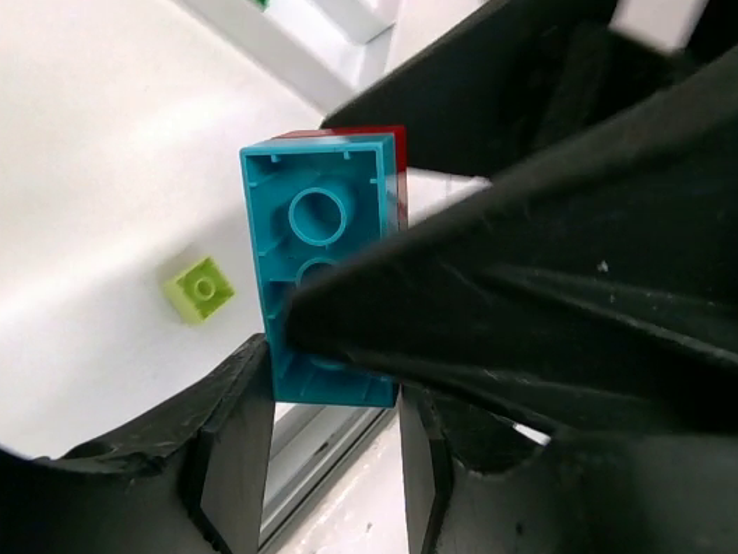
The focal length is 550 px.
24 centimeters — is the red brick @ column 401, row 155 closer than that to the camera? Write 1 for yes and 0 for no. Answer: 1
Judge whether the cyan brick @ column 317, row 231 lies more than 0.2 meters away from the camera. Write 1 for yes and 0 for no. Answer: 0
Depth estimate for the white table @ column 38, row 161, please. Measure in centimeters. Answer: 30.2 centimeters
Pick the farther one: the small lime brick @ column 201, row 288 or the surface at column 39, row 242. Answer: the small lime brick @ column 201, row 288
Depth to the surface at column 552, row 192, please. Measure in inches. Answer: 3.0 inches
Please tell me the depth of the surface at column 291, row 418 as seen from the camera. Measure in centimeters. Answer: 8.9 centimeters
